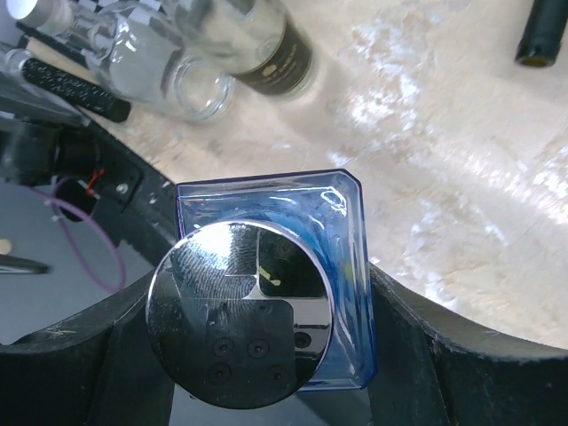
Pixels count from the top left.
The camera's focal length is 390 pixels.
Question: Need the farther of pixel (116, 248) and pixel (518, 148) from the camera.
Answer: pixel (116, 248)

Question: Please report the distance between the lens and pixel (171, 374). In millimeters, please. A rough figure will do.
Answer: 93

Question: Which of pixel (152, 175) and pixel (366, 189) is at the front, depth-wise?
Answer: pixel (366, 189)

Question: Judge whether pixel (251, 310) lies more than 180 mm away from the camera. Write 1 for yes and 0 for no.
Answer: 0

Question: Pixel (251, 310) to pixel (518, 148), how far? In millimeters, please. A rough figure will do.
Answer: 368

Question: depth of pixel (218, 359)
In millimeters, please. A rough figure will do.
Answer: 92

Question: If I drew a straight line from pixel (116, 248) to pixel (218, 359), how long would it be? In millimeters, please. A rough figure will do.
Answer: 504

